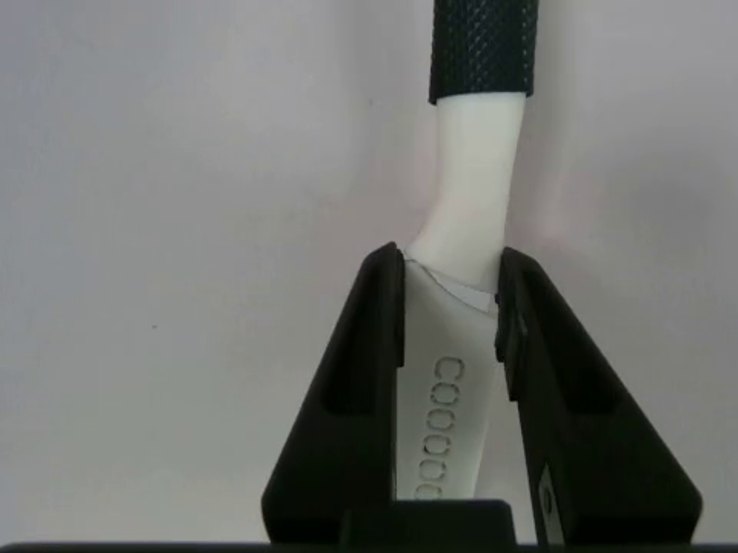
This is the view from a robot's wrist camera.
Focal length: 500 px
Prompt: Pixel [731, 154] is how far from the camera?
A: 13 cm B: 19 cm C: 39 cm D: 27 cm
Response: A

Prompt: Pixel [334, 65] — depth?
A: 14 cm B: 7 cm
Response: A

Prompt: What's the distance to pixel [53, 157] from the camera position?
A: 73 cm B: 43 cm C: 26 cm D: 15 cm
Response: D

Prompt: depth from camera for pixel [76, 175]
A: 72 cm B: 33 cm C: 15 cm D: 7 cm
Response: C

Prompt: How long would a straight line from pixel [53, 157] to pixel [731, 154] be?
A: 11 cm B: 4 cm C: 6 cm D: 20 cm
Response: D

